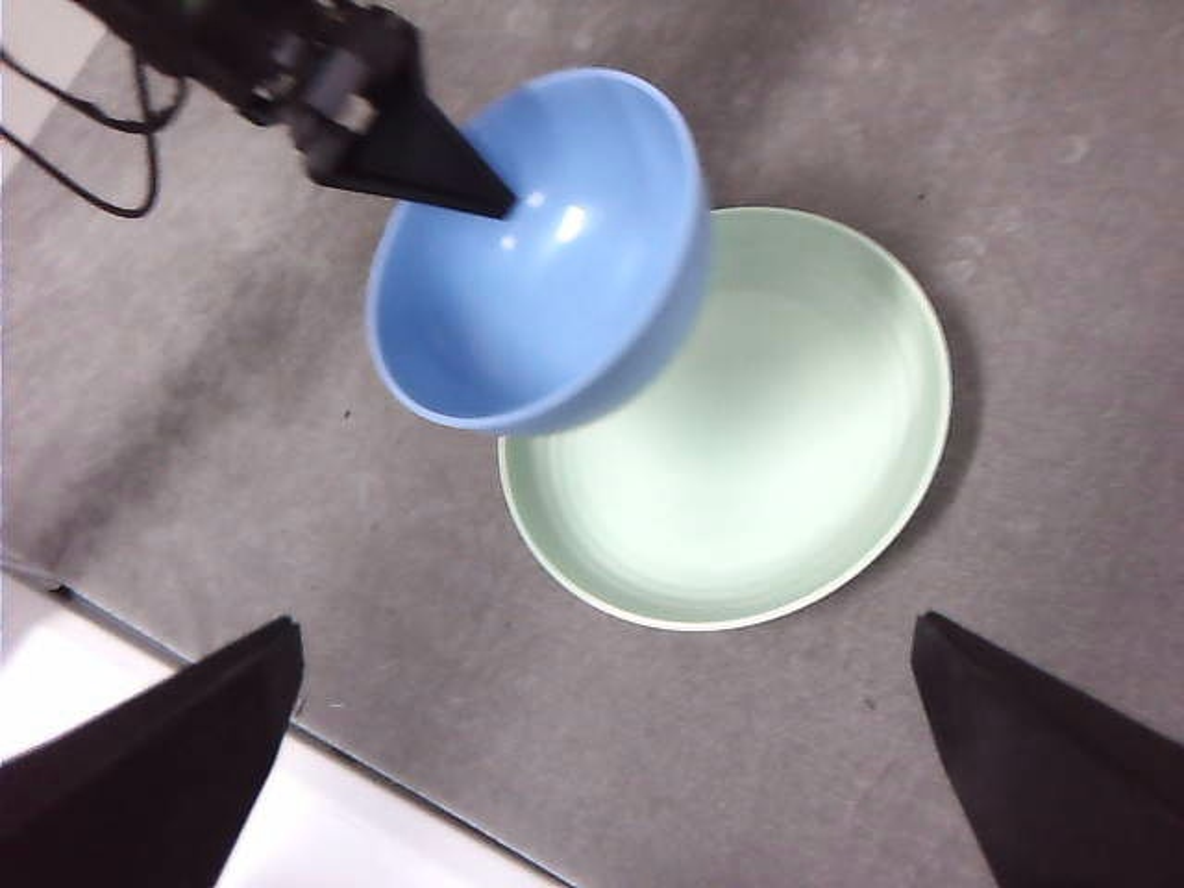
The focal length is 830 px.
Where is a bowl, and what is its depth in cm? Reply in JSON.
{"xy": [539, 280], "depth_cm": 34.3}
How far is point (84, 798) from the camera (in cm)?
7.9
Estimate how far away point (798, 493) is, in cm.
35.5
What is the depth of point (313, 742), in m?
0.401
